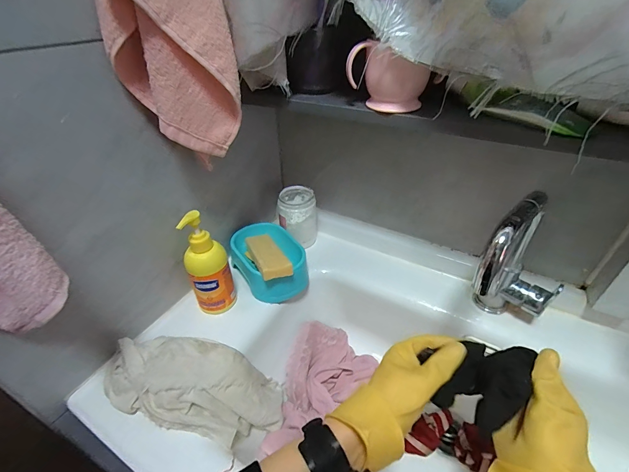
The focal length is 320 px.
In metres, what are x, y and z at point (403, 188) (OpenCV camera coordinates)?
(0.165, -0.089, 0.584)

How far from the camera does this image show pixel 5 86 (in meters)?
0.257

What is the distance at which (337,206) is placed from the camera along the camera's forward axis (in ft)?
2.073

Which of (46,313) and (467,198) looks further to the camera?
(467,198)

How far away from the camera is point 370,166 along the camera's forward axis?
59.1 centimetres

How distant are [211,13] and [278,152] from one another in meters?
0.320

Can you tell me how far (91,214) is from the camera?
38.1cm

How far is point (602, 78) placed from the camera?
0.800 feet

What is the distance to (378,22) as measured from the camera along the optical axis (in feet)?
1.089

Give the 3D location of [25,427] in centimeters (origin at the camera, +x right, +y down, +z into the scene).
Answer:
(-35.8, 23.6, 39.1)

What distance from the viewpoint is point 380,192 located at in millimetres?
602

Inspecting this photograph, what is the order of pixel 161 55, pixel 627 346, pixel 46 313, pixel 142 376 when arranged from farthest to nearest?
pixel 627 346 → pixel 142 376 → pixel 161 55 → pixel 46 313

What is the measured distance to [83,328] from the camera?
40.7 cm

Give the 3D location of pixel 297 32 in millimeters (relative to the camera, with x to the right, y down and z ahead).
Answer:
(-21, -247, 385)

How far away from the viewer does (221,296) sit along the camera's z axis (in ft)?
1.616

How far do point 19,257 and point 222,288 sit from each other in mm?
261

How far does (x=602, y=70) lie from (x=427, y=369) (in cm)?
30.4

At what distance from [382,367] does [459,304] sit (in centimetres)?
23.8

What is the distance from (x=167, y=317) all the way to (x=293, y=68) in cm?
41.8

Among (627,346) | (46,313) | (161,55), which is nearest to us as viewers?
(46,313)

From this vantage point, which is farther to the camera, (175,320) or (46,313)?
(175,320)

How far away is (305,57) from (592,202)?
17.89 inches
